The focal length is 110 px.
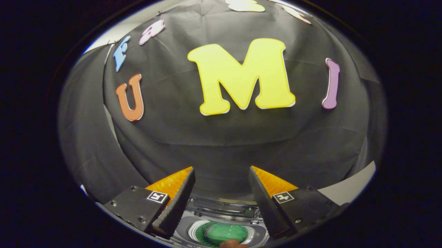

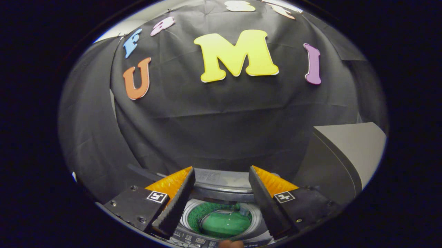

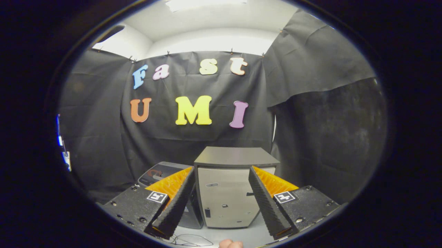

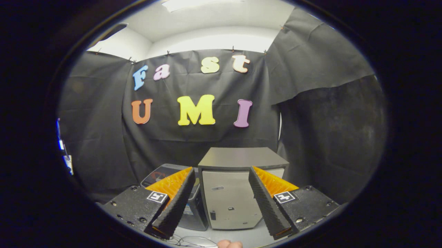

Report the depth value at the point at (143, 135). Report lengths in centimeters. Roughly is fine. The camera is 70cm from the point at (143, 135).
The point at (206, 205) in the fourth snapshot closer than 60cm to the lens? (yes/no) yes
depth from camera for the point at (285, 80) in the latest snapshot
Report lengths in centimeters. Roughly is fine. I'd estimate 61cm.
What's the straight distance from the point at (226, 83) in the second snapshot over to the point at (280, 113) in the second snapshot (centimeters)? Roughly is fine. Looks like 21cm.
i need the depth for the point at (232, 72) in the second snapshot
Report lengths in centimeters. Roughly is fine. Its depth is about 30cm.
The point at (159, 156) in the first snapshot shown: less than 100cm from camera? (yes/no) yes
